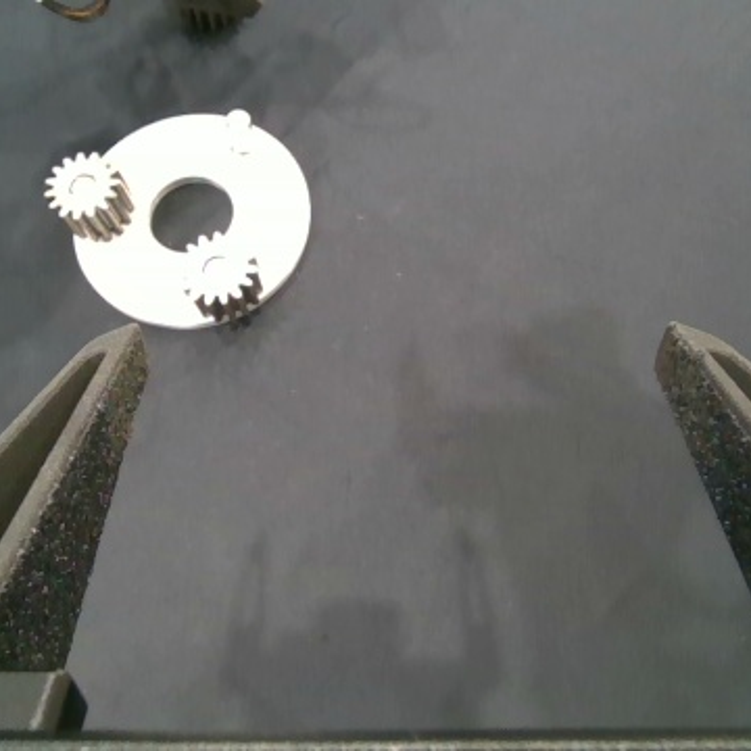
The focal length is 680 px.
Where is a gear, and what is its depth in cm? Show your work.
Position in the image: (86, 186)
Edges: (65, 220), (118, 172)
Span in the image = sqrt((118 - 65)^2 + (220 - 172)^2) = 72 px
Actual span: about 4.0 cm
Depth = focal length * actual span / span in the image = 680 * 4.0 / 72 = 37.8 cm
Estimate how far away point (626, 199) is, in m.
0.398
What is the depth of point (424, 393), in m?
0.367
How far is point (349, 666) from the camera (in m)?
0.326
